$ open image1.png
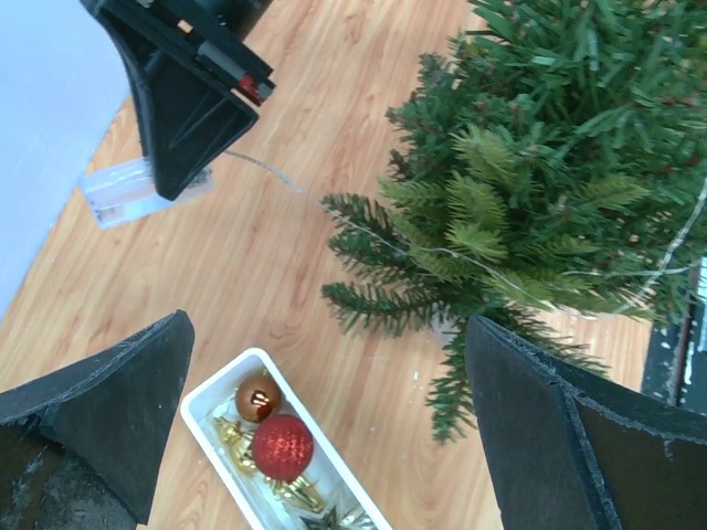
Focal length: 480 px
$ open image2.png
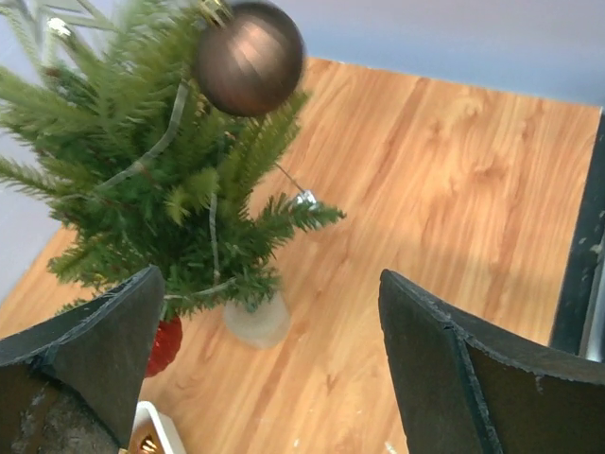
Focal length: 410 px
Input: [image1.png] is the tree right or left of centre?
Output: right
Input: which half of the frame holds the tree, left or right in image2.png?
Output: left
